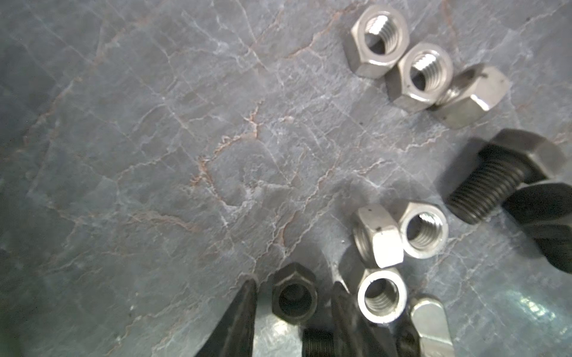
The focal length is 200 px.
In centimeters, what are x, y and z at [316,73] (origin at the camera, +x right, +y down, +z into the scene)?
(1.2, -4.4, 9.1)

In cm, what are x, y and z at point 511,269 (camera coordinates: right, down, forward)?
(11.5, 4.6, 10.3)

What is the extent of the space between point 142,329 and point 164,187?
0.06 m

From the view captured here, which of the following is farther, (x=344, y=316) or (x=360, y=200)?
(x=360, y=200)

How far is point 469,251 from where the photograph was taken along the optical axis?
10.1cm

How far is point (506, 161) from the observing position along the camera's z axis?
0.277 ft

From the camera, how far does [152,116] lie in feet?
0.29

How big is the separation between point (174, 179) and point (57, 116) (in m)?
0.05

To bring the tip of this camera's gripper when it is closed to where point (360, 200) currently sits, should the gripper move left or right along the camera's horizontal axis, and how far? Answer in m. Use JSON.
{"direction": "right", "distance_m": 0.033}

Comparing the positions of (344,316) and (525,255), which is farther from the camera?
(525,255)

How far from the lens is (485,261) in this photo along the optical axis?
102 mm

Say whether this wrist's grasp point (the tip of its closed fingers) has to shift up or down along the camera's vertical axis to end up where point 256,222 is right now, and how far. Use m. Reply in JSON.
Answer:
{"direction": "up", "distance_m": 0.030}

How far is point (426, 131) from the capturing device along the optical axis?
9.6 cm

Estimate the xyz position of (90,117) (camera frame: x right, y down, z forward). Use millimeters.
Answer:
(-87, -24, 86)

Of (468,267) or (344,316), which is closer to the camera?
(344,316)

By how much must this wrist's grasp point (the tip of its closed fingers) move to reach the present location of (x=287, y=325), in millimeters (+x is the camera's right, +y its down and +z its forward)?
(-2, 17, 1)

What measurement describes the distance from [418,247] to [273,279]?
0.222 ft

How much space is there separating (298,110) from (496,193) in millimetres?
91

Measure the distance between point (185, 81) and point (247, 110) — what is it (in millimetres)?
29

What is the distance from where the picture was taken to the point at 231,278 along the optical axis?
93 mm

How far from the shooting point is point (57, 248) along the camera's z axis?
0.09m

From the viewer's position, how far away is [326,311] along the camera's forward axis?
96 mm

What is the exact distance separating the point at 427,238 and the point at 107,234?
0.14m

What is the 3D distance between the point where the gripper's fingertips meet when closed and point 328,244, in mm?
26

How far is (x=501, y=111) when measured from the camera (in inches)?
3.86
